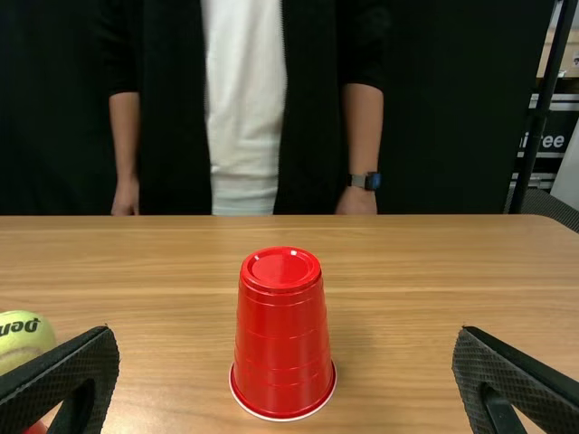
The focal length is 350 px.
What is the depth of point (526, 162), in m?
1.068
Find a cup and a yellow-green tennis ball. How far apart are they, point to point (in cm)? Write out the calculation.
Cup: at (282, 375), depth ≈ 26.6 cm
Yellow-green tennis ball: at (27, 334), depth ≈ 29.1 cm
Difference in the image plane ≈ 21.5 cm
Depth difference = 29.1 - 26.6 = 2.5 cm
Straight-line distance = sqrt(difference in the image plane^2 + depth difference^2) = sqrt(21.5^2 + 2.5^2) = 21.6 cm
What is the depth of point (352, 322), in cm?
38.1
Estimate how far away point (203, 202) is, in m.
0.680
